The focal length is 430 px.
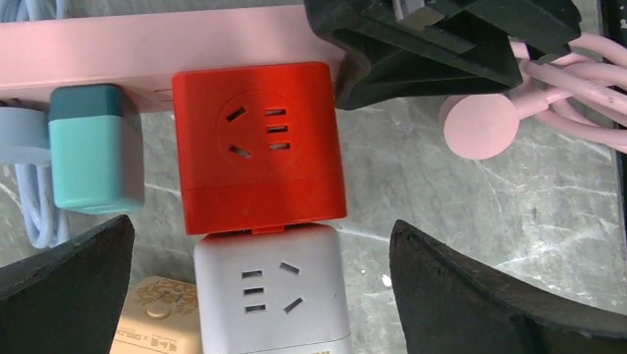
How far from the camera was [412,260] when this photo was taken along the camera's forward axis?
0.125m

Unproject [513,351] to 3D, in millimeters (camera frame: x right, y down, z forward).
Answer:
(32, 28, 72)

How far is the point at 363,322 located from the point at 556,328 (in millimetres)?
229

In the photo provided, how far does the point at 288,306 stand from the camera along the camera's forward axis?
0.159 meters

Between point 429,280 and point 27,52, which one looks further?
point 27,52

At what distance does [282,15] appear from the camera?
0.554 ft

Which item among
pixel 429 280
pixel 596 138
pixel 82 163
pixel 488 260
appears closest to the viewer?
pixel 429 280

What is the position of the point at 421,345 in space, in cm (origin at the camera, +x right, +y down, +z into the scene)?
(2.8, 4.5, 11.6)

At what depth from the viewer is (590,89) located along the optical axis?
19.8 centimetres

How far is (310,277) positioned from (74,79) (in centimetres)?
11.3

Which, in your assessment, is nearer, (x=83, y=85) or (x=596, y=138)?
(x=83, y=85)

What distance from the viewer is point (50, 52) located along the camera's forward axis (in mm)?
148

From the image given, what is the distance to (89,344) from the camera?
0.109 m

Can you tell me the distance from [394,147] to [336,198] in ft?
0.385

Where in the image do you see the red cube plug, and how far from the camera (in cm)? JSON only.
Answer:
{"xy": [261, 149], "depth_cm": 15.3}

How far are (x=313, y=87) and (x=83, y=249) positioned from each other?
9.4 cm

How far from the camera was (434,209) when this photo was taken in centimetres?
26.6

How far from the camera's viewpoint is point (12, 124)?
0.149 meters

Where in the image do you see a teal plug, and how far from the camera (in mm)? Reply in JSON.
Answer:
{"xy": [94, 149], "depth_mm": 148}

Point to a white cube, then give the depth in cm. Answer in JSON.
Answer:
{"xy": [272, 312], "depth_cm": 15.8}
